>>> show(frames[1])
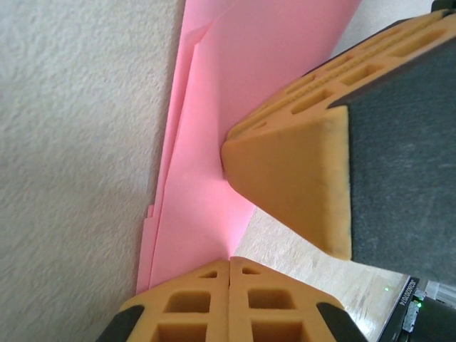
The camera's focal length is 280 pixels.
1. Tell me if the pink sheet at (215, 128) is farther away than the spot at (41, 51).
yes
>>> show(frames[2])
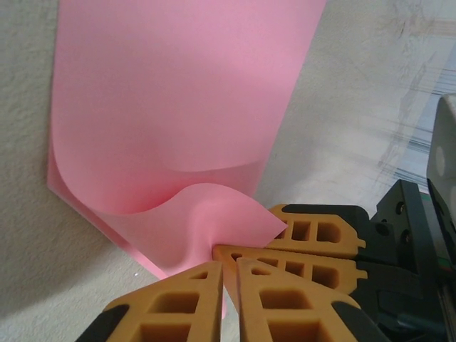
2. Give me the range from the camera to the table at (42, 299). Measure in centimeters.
7.9 centimeters
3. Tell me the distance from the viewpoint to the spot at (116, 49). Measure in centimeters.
6.7 centimeters
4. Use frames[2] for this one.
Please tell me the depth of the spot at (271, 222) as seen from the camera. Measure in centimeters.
12.3 centimeters
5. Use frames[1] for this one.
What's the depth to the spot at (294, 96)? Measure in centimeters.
8.0 centimeters
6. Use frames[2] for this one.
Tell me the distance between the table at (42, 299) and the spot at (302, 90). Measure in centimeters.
13.8 centimeters
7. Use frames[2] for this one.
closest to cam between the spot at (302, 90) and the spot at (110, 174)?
the spot at (110, 174)
